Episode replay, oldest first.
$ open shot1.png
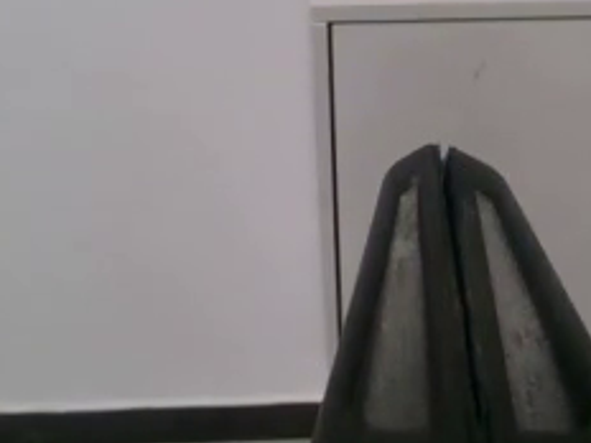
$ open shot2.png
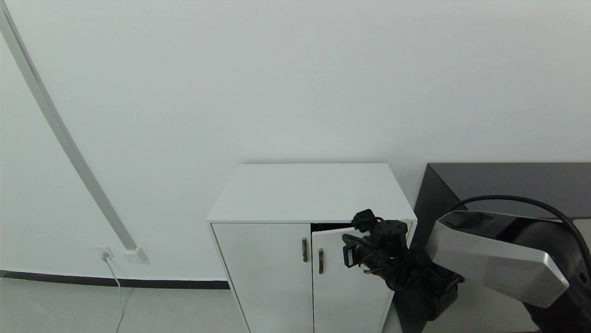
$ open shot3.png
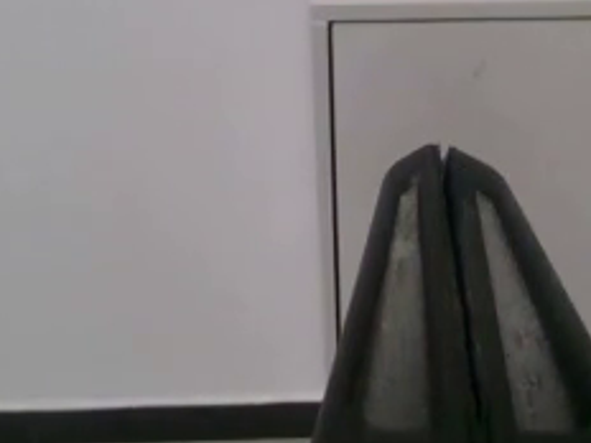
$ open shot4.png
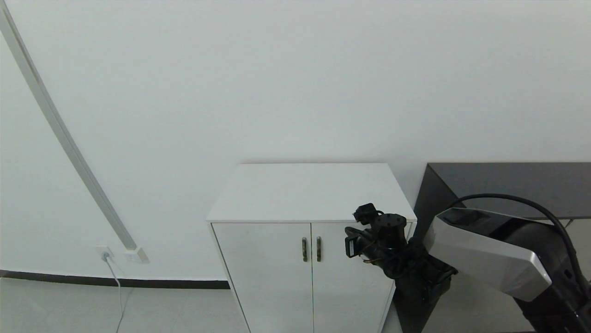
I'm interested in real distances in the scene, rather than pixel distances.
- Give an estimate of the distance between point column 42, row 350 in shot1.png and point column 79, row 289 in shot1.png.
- I'd say 11.3 centimetres.
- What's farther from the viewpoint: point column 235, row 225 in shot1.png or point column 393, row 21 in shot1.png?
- Point column 235, row 225 in shot1.png, by depth.
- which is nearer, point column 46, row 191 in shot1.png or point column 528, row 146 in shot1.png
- Closer: point column 528, row 146 in shot1.png
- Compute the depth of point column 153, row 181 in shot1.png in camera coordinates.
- It's 81.9 centimetres away.
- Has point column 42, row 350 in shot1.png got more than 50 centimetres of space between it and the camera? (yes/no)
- yes
